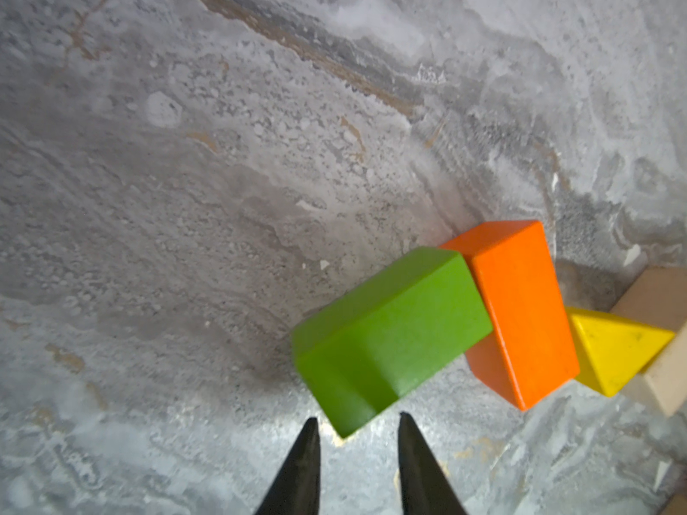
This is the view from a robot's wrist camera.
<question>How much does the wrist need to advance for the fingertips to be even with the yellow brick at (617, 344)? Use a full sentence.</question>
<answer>The axial distance from the jaws to the yellow brick at (617, 344) is 1.0 inches.</answer>
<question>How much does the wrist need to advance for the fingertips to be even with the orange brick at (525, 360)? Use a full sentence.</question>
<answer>The axial distance from the jaws to the orange brick at (525, 360) is 0.6 inches.</answer>
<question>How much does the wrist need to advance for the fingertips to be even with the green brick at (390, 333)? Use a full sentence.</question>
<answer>The axial distance from the jaws to the green brick at (390, 333) is 0.3 inches.</answer>
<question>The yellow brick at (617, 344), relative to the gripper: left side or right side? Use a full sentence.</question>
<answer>From the hand's current position, the yellow brick at (617, 344) is to the right.</answer>
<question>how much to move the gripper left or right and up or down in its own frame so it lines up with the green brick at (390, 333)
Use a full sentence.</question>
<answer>The gripper should go 0.4 inches to the right and 1.2 inches up.</answer>
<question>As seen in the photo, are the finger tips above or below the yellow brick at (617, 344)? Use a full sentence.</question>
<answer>In the photo, the finger tips are below the yellow brick at (617, 344).</answer>
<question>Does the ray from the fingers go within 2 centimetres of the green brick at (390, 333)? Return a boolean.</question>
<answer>False</answer>
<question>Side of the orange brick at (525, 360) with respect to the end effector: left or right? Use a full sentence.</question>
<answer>The side of the gripper that the orange brick at (525, 360) is on is the right.</answer>
